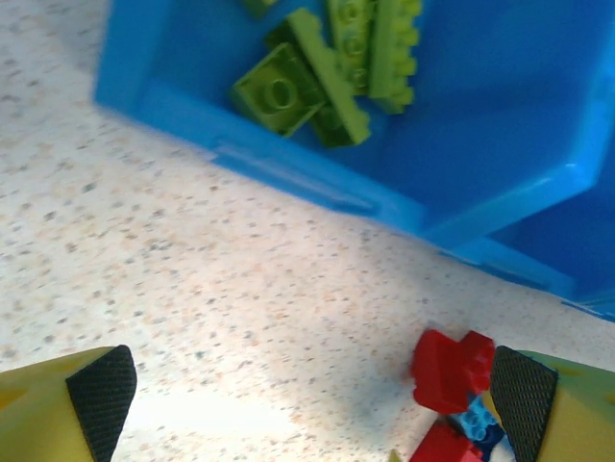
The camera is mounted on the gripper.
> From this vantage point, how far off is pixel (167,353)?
Roughly 185 millimeters.
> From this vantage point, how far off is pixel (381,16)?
Roughly 185 millimeters.
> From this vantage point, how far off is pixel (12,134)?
Roughly 145 millimeters.
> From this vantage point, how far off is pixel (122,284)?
Roughly 171 millimeters.
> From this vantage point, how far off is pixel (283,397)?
Roughly 220 millimeters.
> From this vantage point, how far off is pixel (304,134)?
Roughly 196 millimeters.
